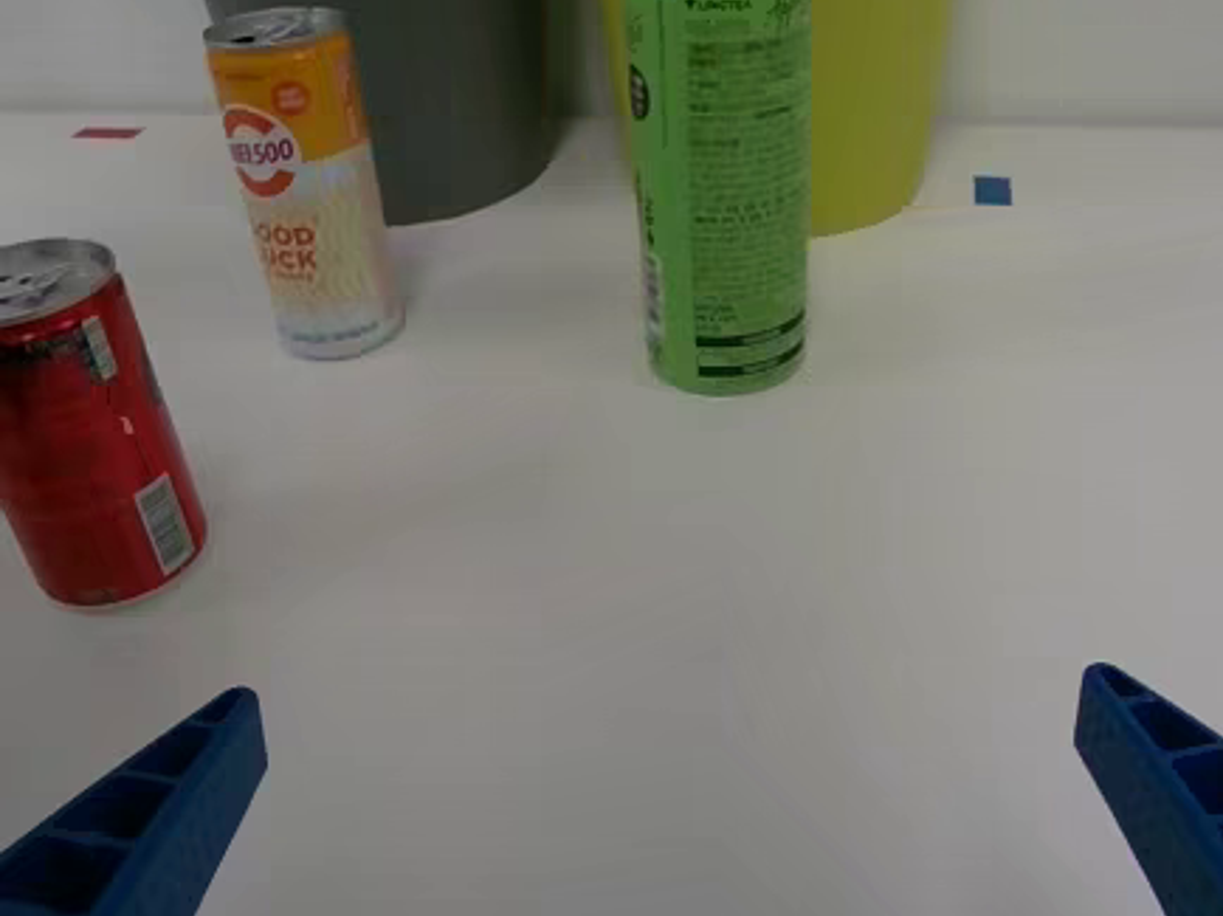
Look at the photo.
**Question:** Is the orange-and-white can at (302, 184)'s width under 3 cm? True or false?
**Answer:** False.

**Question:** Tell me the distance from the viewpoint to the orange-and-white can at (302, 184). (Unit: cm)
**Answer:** Depth: 42.2 cm.

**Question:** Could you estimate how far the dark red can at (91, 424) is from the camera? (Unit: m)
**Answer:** Roughly 0.310 m.

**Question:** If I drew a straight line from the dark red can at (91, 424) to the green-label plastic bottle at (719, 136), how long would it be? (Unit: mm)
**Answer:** Roughly 212 mm in a straight line.

